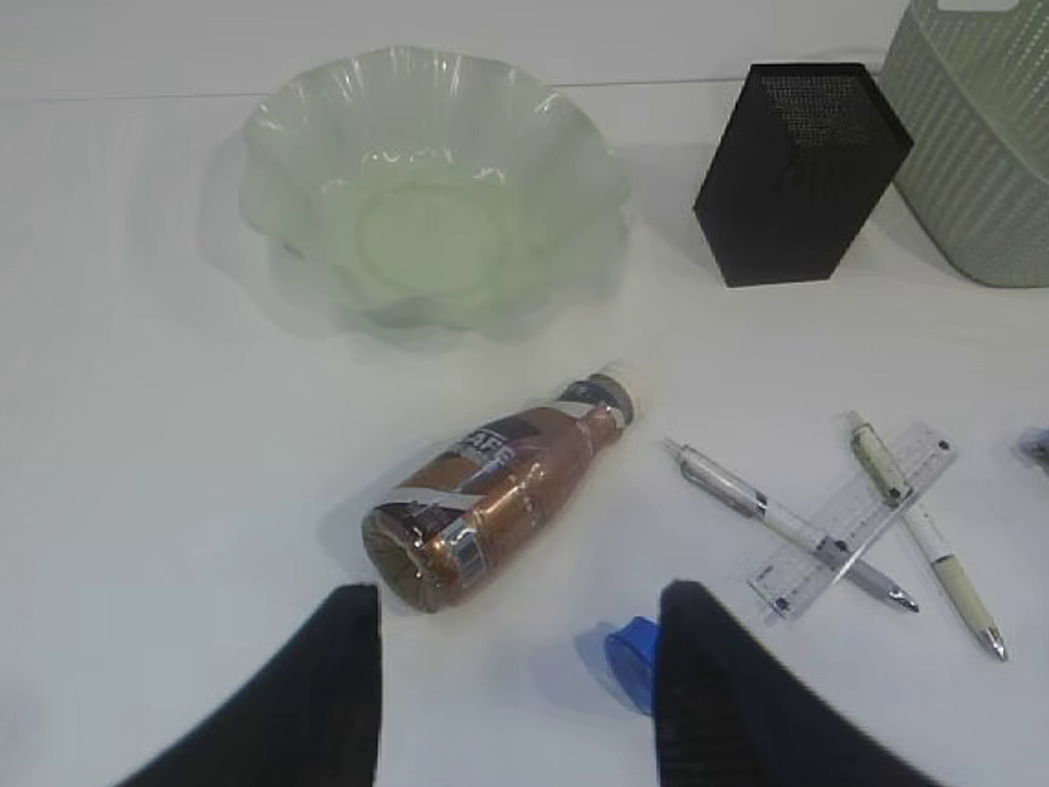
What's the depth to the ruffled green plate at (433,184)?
The depth is 57.3 centimeters.
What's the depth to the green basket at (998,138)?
The depth is 53.6 centimeters.
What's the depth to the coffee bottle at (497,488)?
The depth is 39.5 centimeters.
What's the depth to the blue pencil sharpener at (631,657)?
The depth is 39.2 centimeters.
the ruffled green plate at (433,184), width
About 21.0 centimeters, judging by the image.
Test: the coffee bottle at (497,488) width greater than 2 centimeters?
Yes
